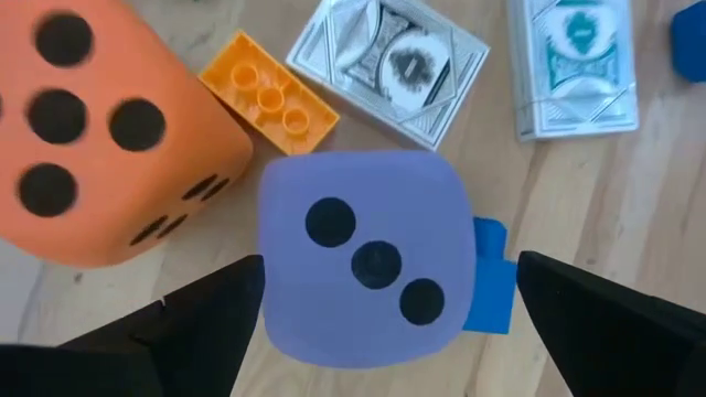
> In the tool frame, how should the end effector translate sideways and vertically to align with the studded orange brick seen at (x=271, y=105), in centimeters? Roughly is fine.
It's 5 cm to the left and 4 cm up in the gripper's frame.
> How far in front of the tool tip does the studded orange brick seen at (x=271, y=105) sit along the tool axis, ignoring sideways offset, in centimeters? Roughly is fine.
The studded orange brick seen at (x=271, y=105): 8 cm.
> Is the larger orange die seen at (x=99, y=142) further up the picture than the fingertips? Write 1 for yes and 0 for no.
1.
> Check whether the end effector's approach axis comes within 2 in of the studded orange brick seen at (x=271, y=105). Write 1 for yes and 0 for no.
0
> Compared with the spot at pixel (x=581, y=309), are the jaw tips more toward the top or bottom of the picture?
The jaw tips are nearer the top of the picture than the spot at pixel (x=581, y=309).
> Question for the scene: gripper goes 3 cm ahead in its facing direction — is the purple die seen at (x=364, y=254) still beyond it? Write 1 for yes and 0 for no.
0
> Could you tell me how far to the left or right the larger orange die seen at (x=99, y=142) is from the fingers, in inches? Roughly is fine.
From here, 3 in to the left.
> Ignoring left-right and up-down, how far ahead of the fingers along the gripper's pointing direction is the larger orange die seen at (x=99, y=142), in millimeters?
Estimated 11 mm.
